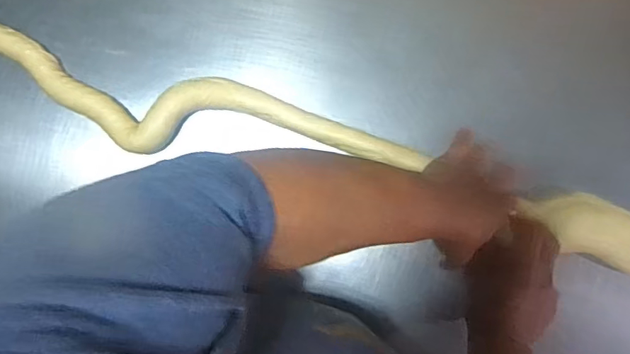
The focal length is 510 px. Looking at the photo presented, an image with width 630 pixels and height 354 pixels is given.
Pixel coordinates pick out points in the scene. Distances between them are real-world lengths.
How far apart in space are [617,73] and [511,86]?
123mm

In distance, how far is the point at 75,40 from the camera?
58.5cm

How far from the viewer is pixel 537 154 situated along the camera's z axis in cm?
60.8

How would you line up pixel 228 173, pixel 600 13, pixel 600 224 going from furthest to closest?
pixel 600 13, pixel 600 224, pixel 228 173

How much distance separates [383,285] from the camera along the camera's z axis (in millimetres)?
600

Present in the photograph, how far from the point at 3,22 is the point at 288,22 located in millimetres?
337

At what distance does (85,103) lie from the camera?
56.5 centimetres

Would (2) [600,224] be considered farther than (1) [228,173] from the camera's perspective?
Yes

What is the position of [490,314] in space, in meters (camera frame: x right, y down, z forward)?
(0.173, 0.137, 0.518)

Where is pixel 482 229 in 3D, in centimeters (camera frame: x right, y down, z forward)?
(15.7, 5.0, 49.4)

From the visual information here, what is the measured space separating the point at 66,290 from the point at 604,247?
572 millimetres

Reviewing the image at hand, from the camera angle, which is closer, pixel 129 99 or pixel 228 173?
pixel 228 173

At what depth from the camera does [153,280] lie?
0.210 m

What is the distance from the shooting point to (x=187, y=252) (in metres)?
0.235

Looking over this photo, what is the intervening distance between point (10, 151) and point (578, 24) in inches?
27.32

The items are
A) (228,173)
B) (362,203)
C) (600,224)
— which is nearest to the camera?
(228,173)

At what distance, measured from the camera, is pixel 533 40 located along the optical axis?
0.633m

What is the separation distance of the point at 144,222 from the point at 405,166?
0.396m

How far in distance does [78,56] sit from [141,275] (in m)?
0.465

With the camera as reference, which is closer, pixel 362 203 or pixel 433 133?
pixel 362 203

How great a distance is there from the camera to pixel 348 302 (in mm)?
594

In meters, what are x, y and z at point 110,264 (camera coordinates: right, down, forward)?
(-0.082, 0.035, 0.199)

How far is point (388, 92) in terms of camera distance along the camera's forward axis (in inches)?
24.12
